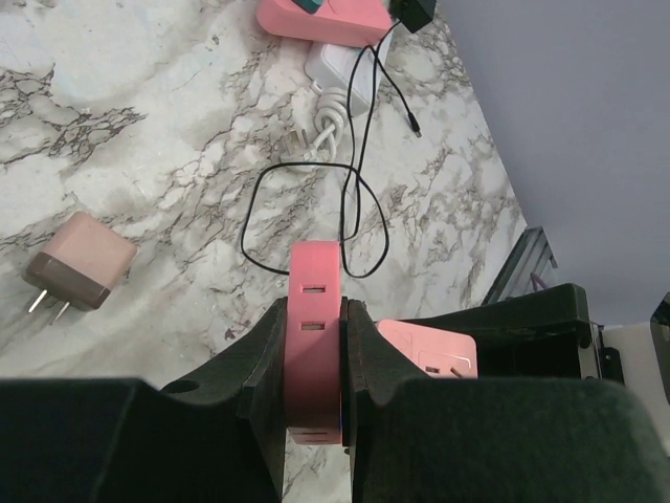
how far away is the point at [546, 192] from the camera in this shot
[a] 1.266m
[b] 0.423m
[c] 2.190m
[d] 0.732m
[d]
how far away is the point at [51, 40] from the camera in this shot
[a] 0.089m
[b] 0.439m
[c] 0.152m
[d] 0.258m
[d]
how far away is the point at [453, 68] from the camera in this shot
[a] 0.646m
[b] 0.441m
[a]
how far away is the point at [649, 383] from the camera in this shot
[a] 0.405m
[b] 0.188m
[b]
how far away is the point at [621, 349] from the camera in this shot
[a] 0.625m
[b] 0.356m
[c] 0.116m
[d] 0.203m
[d]
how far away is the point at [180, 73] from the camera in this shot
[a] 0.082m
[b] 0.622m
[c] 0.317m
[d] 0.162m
[c]
